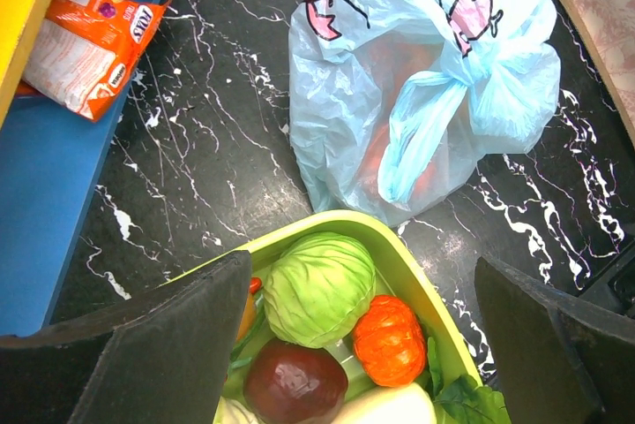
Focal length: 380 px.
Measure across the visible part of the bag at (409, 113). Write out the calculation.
True size ≈ 22.3 cm
Endpoints: (290, 113), (553, 113)
Size in pixels = 553 − 290 = 263 px
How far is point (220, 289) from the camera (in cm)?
12.0
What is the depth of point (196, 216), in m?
0.363
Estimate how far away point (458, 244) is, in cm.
42.3
